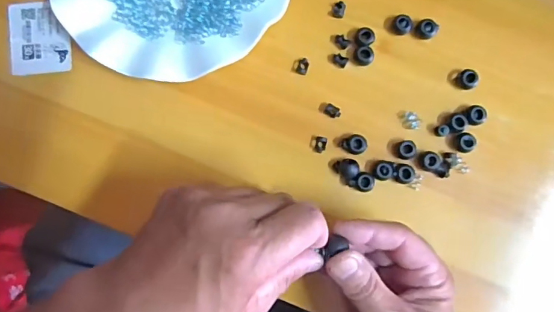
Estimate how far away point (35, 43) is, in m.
0.372
